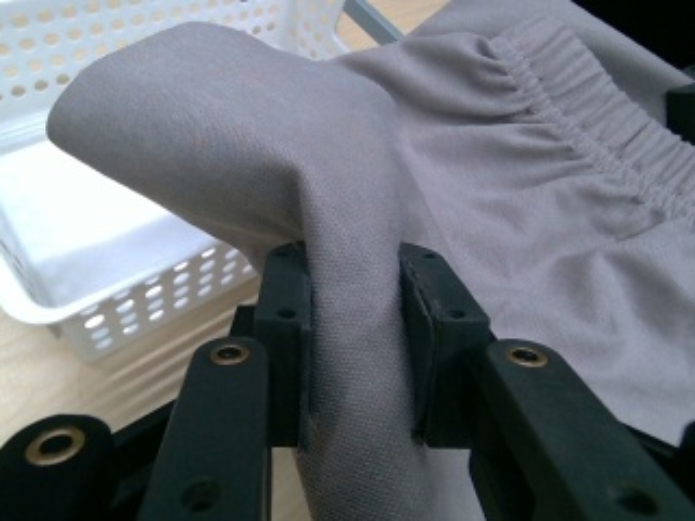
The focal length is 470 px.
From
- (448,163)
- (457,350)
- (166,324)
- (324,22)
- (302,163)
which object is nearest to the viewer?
(457,350)

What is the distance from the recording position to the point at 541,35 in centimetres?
18.4

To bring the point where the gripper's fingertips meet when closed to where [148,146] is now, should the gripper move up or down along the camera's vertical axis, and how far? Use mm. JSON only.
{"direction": "up", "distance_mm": 33}

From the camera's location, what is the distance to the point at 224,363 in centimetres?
6.7

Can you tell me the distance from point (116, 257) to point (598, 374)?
26.0 centimetres

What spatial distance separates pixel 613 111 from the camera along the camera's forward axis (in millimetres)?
182

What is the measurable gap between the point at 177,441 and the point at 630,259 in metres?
0.167

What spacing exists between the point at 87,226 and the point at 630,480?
0.309 m

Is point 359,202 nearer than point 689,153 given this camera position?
Yes

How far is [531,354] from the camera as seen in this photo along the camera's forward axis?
0.073m

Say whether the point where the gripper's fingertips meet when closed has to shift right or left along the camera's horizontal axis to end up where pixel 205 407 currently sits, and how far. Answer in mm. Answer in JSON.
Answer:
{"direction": "left", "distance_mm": 20}

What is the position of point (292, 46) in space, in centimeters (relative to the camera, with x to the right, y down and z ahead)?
(-4.9, -18.9, 41.1)

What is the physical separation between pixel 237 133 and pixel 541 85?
13.2 centimetres

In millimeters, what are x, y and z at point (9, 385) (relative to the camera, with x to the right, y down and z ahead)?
(-177, 66, 232)

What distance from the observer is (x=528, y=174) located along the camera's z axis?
18.0 centimetres

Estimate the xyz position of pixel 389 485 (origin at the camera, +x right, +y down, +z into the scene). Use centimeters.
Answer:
(0.7, 3.8, 8.1)

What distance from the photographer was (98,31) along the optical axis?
30.5 centimetres

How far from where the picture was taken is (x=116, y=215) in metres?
0.296

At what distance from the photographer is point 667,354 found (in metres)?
0.143

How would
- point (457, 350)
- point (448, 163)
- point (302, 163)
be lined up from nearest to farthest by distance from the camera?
1. point (457, 350)
2. point (302, 163)
3. point (448, 163)

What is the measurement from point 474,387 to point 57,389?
242 mm

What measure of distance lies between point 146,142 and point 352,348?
6.7cm

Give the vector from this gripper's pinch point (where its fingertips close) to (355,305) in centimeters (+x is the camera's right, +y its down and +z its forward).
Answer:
(0.0, 0.2, -2.2)

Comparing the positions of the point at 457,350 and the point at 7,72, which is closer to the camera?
the point at 457,350

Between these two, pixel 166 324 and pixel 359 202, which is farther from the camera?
pixel 166 324

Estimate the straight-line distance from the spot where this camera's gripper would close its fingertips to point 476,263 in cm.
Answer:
6.7

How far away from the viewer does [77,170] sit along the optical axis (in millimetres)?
305
